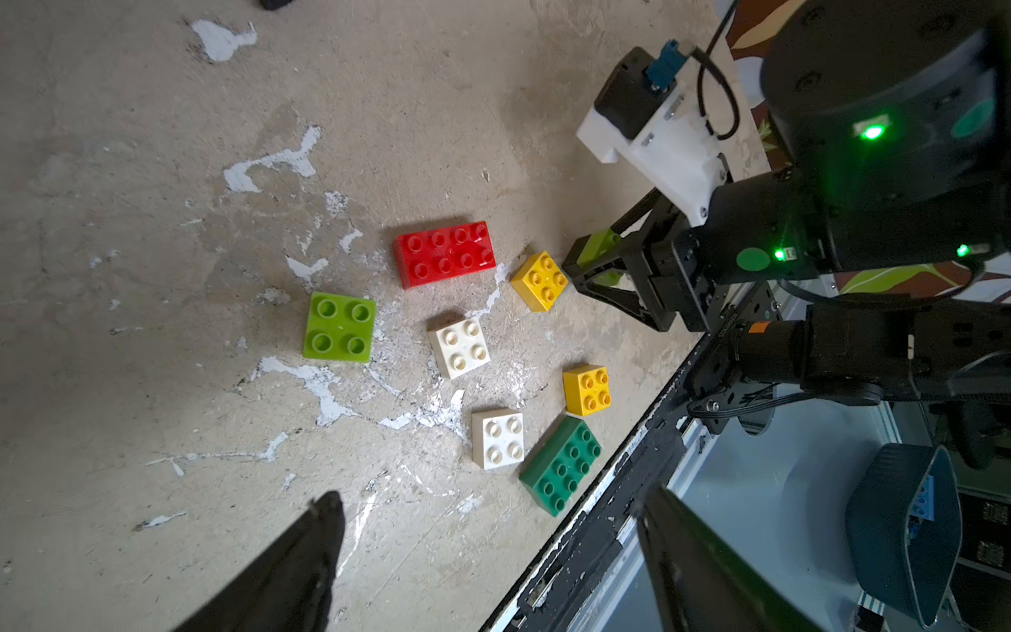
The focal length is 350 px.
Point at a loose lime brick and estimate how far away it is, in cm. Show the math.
Position in the image: (338, 327)
Endpoints: (336, 360), (343, 296)
Size in pixels = √((343 − 336)² + (360 − 296)²) = 64 px
Physical size ≈ 3.1 cm
Depth = focal length × physical size ÷ size in pixels = 350 × 3.1 ÷ 64 = 17.0 cm
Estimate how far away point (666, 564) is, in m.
0.088
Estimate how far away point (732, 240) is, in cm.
19.9
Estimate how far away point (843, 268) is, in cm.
17.2
